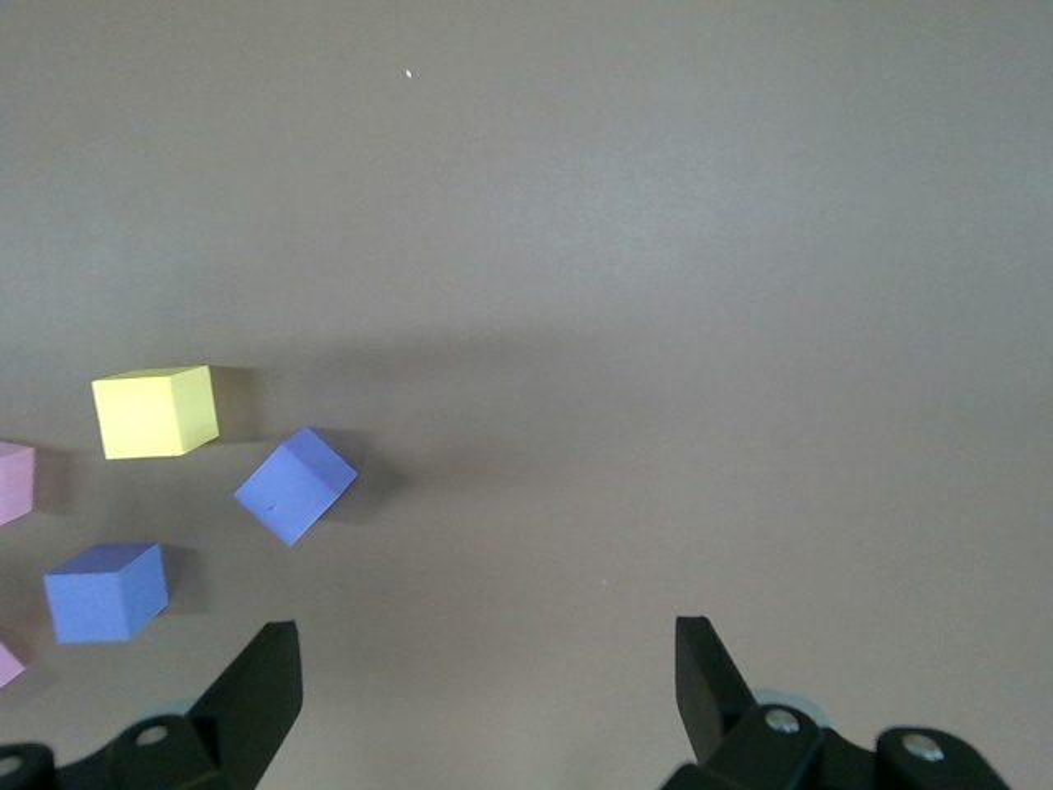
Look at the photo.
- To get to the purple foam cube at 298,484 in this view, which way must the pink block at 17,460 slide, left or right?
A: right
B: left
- A: right
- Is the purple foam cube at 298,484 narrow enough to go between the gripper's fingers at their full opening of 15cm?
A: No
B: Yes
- B: Yes
